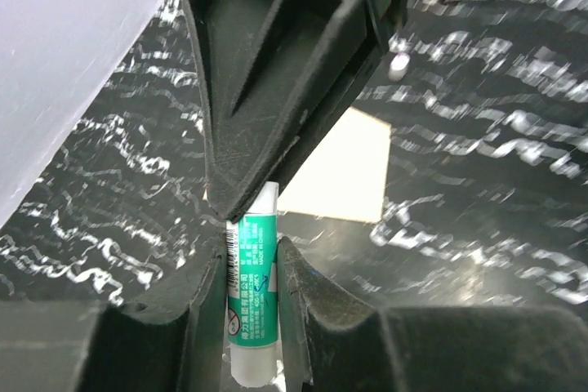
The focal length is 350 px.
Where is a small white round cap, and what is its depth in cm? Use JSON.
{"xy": [253, 361], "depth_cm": 13.3}
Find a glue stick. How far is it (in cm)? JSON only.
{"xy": [251, 233], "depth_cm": 12.8}
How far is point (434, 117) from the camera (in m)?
0.445
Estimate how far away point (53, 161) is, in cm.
54.8
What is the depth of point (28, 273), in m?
0.469
